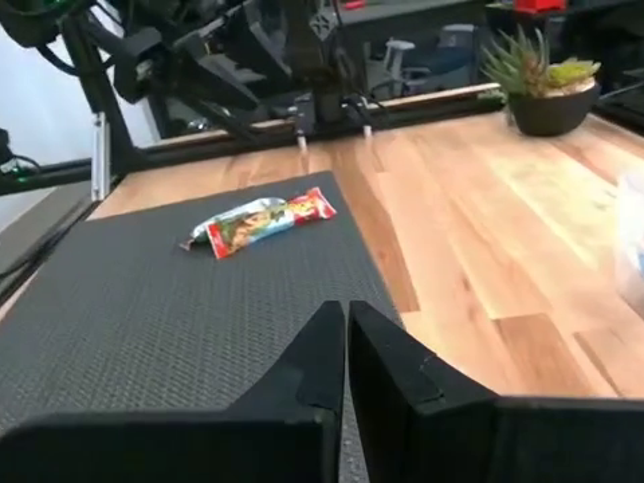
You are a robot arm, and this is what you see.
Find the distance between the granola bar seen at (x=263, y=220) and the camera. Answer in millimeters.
463 mm
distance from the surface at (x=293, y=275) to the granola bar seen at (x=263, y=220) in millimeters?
94 mm
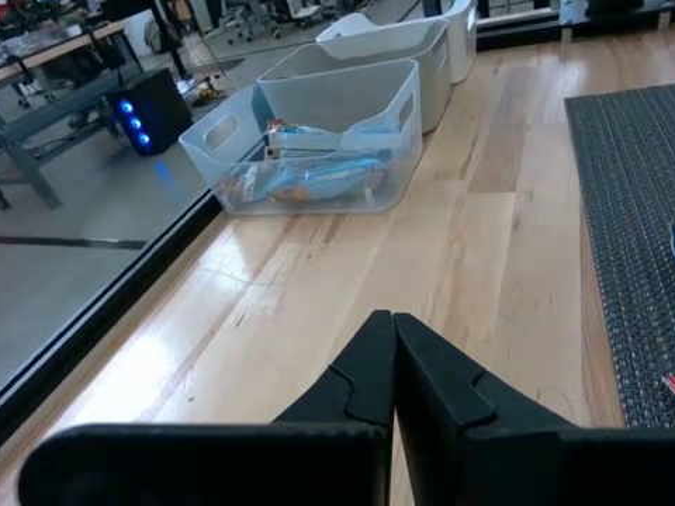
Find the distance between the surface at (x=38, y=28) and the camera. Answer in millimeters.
2676 mm
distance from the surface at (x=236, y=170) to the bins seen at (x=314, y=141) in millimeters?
81 mm
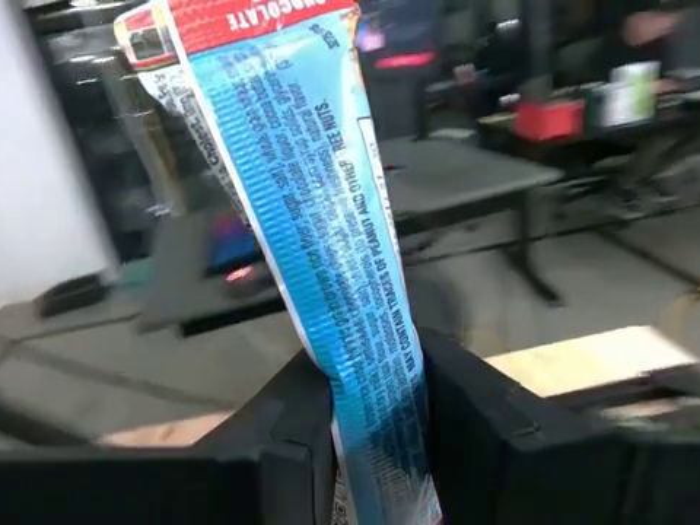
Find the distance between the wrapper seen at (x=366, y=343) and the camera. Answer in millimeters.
80 mm
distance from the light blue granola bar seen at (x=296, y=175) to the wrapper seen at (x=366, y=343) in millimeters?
30 mm
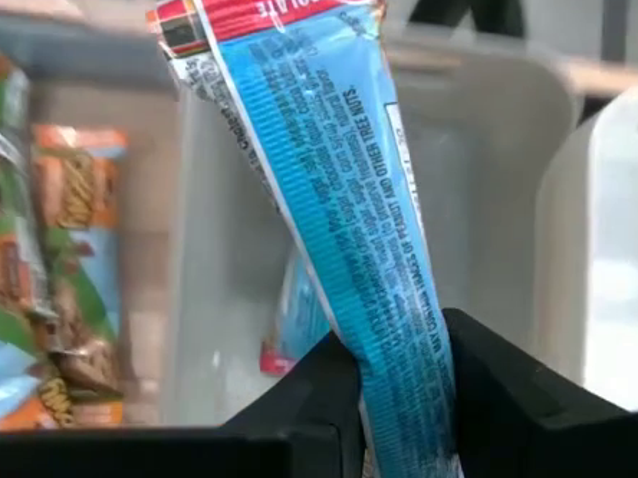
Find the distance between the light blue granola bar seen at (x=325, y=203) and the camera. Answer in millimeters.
71 mm
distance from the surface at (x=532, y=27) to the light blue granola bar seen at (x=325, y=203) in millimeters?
244 mm
